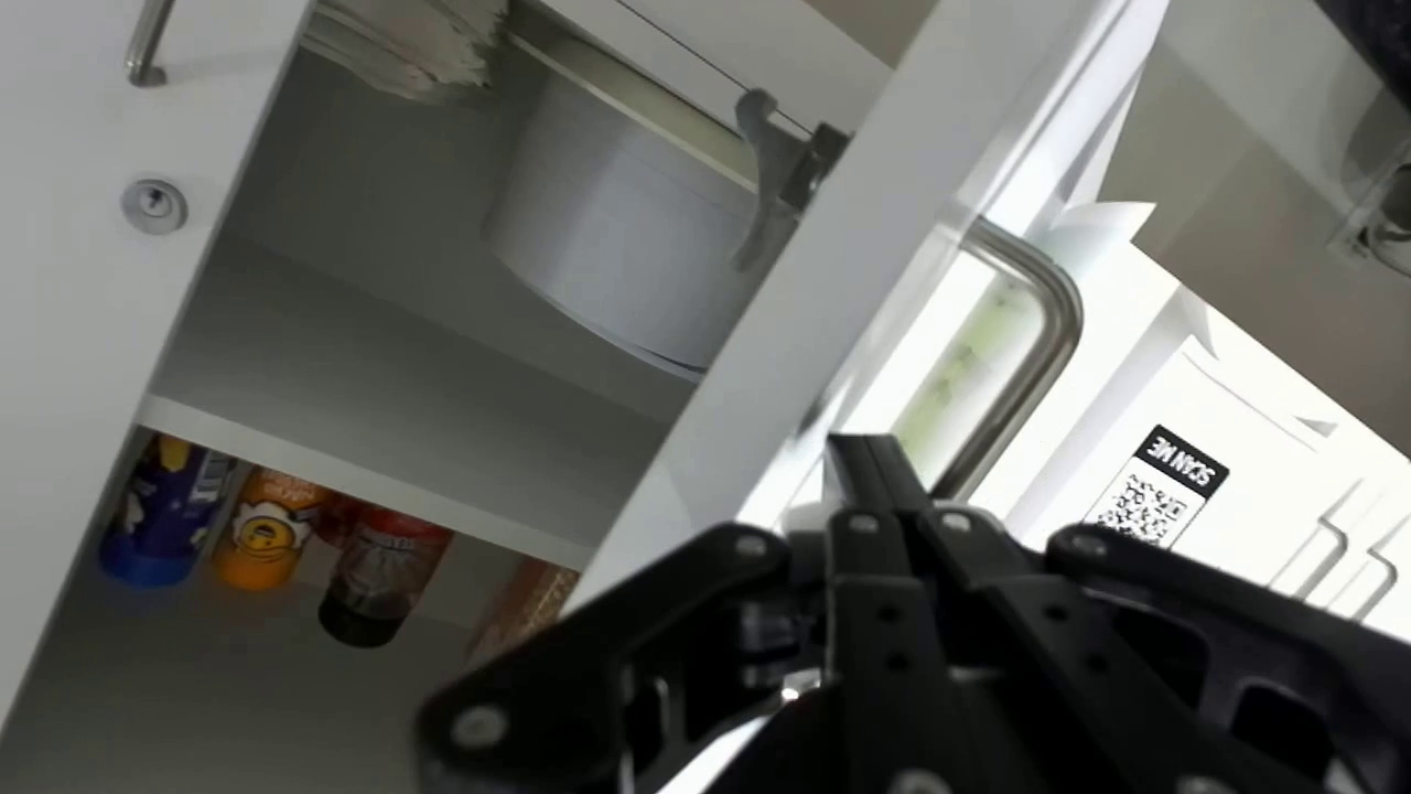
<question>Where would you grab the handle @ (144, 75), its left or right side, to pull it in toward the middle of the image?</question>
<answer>right</answer>
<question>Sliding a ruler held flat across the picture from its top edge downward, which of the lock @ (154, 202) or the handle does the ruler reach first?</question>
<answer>the handle</answer>
